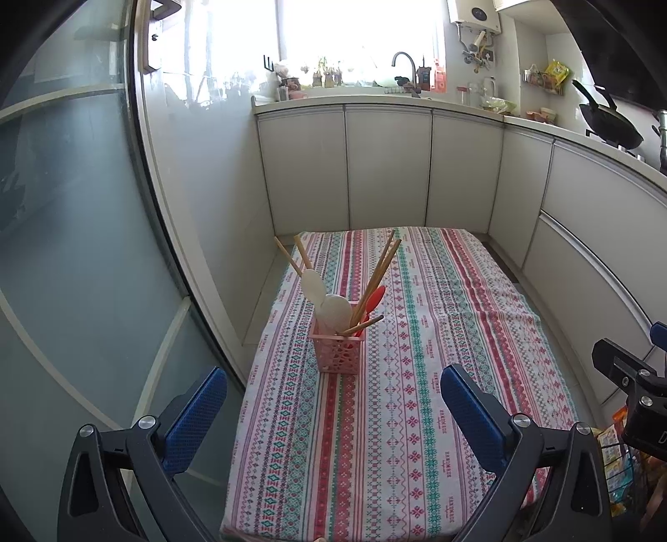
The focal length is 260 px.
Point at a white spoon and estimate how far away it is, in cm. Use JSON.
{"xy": [313, 288], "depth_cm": 36.8}
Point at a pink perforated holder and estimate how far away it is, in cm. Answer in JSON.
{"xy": [339, 354], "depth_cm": 38.0}
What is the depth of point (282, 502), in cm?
25.2
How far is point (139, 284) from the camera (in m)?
0.27
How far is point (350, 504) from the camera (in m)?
0.25
